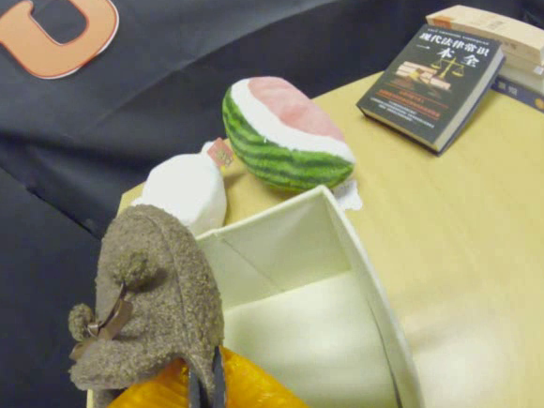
Question: Determine whether the point at (337, 65) is positioned at a distance of less than 1 m from the camera.
Answer: yes

Question: Given the point at (447, 180) and the point at (4, 217), return the one farther from the camera.
Answer: the point at (4, 217)

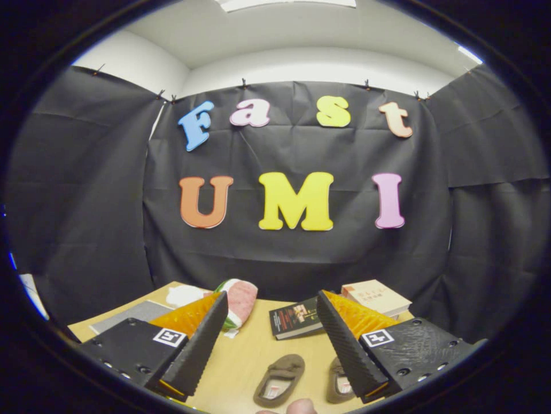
Question: Determine whether the point at (146, 259) is positioned at a distance of less than 0.46 m from the camera.
Answer: no

Question: Given the point at (204, 282) and the point at (412, 195), return the one farther from the camera.
Answer: the point at (204, 282)

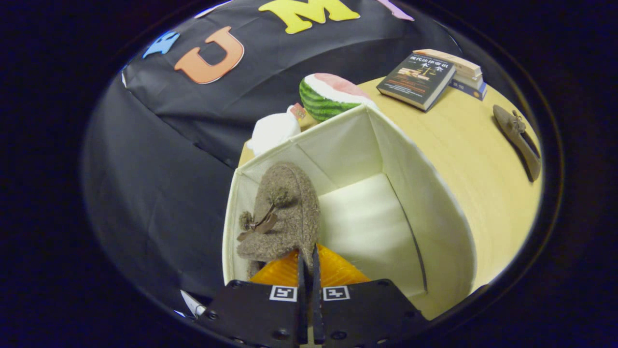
Question: Determine whether the point at (188, 141) is positioned at a distance of less than 1 m from the camera.
Answer: yes

Question: Given the point at (379, 125) and the point at (331, 243), return the one farther from the camera.
Answer: the point at (331, 243)

